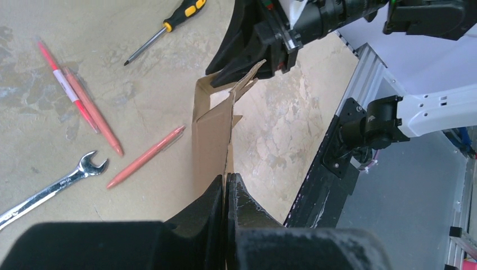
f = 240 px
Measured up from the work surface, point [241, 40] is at 187 millimetres.
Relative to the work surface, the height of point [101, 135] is 0 millimetres.
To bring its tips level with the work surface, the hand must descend 256 millimetres.
